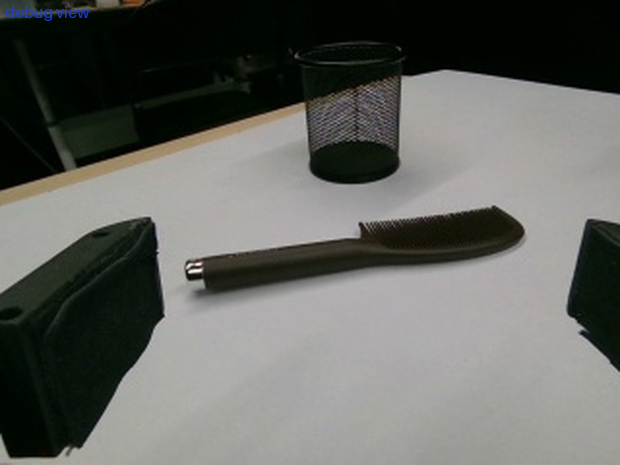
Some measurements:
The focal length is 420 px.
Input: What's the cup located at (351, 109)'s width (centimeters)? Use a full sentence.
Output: The true width of the cup located at (351, 109) is 7.6 cm.
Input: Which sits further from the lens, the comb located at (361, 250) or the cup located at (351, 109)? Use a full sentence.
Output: Out of the cup located at (351, 109) and the comb located at (361, 250), the one further from the camera is the cup.
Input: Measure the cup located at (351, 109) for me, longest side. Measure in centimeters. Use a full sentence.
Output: The actual length of the cup located at (351, 109) is close to 12.3 cm.
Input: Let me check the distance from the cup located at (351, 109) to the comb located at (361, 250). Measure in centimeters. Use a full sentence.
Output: The segment joining the cup located at (351, 109) and the comb located at (361, 250) has a length of 12.6 cm.
